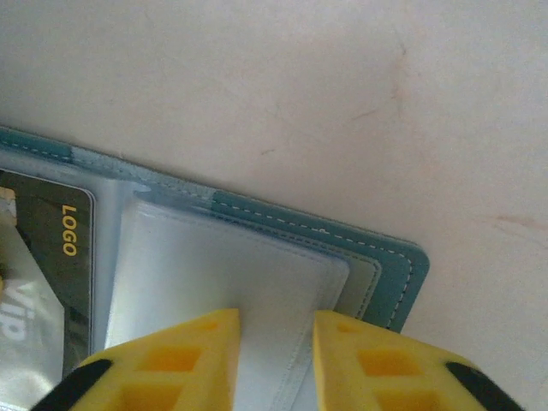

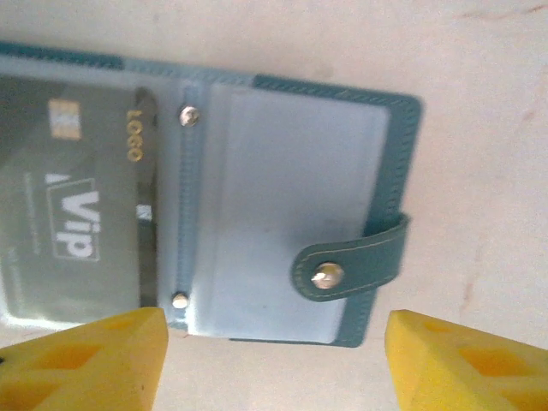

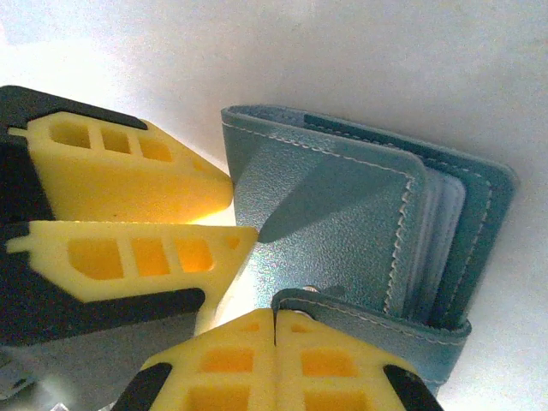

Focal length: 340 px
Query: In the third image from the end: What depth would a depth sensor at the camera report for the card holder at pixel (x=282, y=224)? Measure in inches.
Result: The card holder at pixel (x=282, y=224) sits about 3.5 inches away.
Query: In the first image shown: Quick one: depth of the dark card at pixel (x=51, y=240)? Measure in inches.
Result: I'd estimate 3.8 inches.
